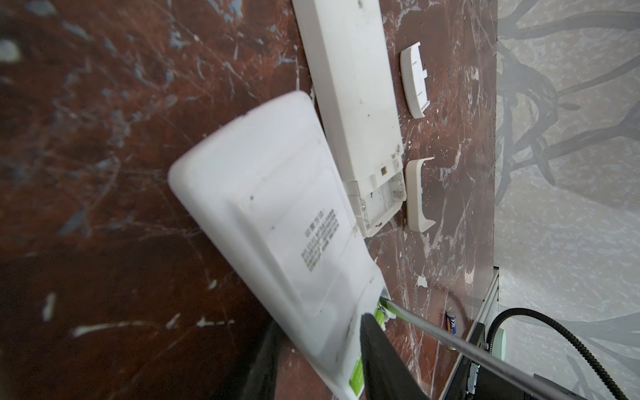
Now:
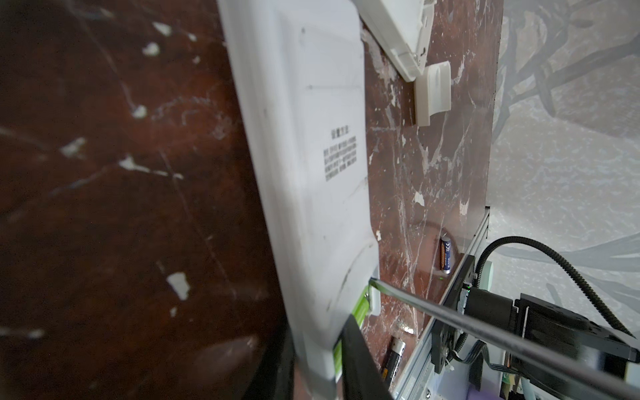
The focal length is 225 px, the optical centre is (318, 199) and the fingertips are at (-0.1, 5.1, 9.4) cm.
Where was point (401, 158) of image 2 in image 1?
[403, 251]
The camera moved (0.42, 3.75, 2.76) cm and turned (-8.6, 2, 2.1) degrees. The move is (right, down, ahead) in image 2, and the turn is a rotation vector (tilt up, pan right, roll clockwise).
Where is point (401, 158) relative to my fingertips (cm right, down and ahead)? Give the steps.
Match in image 1: (403, 251)
Lens distortion: small, but non-square pixels can throw off triangulation
Depth by eye ≈ 16.4 cm
Right of the camera ≈ 6.0 cm
Down from the camera ≈ -2.8 cm
From the fingertips = (right, down, depth) - fingertips = (6.0, -2.8, 16.4) - (-0.1, 5.1, 9.4) = (6.1, -7.9, 7.0) cm
Between the fingers? no
